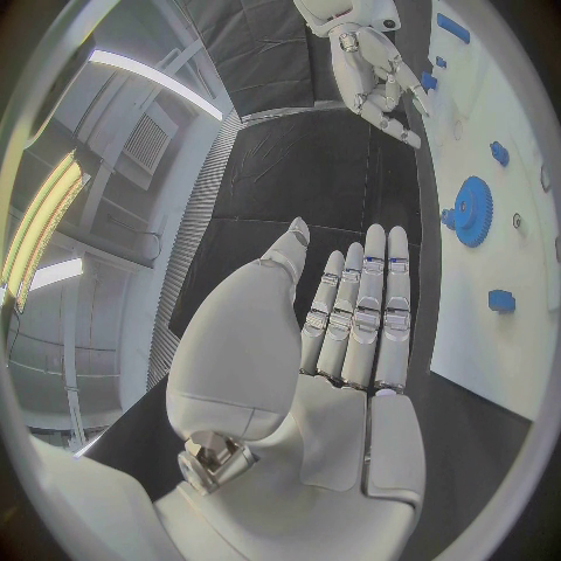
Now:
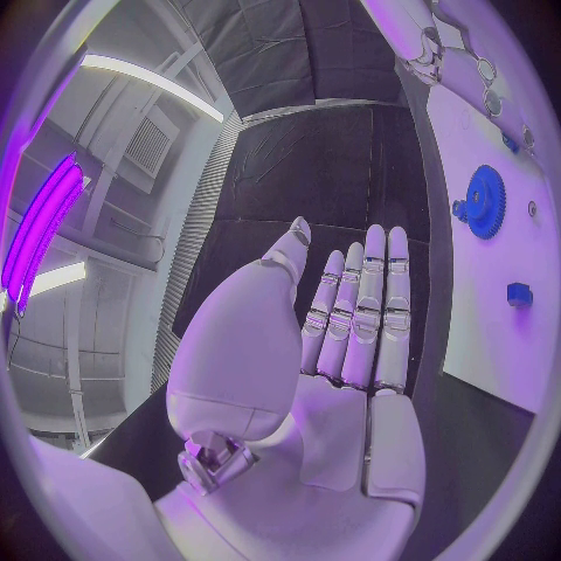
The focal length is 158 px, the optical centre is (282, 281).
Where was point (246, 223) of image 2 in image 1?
[243, 222]
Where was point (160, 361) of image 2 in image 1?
[156, 359]
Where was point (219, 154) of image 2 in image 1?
[217, 153]
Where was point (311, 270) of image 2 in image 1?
[310, 270]
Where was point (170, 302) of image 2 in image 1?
[166, 299]
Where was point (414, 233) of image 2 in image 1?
[409, 236]
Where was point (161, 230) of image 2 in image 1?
[159, 227]
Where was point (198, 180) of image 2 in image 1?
[196, 178]
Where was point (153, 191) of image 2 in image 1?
[151, 187]
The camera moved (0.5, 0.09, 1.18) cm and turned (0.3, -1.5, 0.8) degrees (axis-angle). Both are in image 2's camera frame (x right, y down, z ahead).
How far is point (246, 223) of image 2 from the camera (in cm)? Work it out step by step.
In image 1: (243, 222)
Lens distortion: too large to triangulate
Depth ≈ 88.7 cm
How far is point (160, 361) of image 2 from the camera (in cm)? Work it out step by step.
In image 1: (156, 359)
Lens distortion: too large to triangulate
Depth ≈ 106.7 cm
